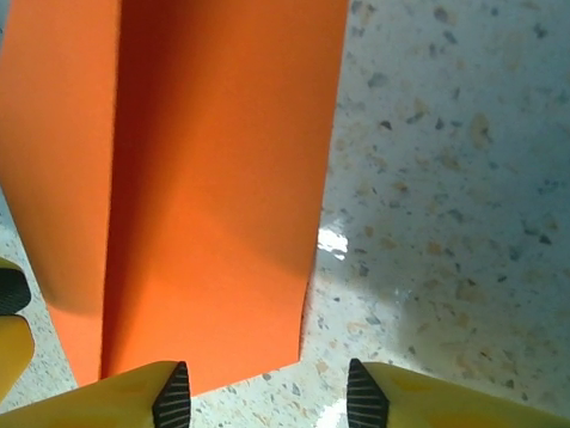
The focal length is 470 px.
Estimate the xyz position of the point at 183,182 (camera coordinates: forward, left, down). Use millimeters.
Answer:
(124, 27, -8)

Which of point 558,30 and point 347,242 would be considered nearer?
point 558,30

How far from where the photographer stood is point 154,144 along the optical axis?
0.12 m

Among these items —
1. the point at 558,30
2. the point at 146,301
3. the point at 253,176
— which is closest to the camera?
the point at 558,30

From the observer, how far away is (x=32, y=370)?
249mm

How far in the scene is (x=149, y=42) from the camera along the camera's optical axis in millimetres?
115

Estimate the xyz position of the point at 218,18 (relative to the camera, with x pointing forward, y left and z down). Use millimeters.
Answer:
(101, 15, -43)

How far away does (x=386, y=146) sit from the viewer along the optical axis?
8.9 centimetres

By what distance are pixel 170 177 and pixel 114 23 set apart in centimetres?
4.3

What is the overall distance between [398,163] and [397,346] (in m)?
0.04

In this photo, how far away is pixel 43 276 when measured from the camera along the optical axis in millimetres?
191

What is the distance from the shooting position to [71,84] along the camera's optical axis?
0.460 feet

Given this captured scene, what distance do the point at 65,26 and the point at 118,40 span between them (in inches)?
1.04

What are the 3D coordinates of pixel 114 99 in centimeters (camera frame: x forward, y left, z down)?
(12.9, 4.8, -3.2)

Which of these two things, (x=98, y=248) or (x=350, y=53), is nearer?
(x=350, y=53)

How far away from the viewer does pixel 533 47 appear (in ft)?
0.23

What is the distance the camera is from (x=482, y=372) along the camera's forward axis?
92 millimetres

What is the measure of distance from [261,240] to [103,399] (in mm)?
54

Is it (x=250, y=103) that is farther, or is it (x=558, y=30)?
(x=250, y=103)

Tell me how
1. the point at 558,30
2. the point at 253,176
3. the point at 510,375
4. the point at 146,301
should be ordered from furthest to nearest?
the point at 146,301, the point at 253,176, the point at 510,375, the point at 558,30

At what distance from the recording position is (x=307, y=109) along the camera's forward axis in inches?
3.80

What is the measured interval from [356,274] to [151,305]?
0.257 feet

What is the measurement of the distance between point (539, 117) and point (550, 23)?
0.01m
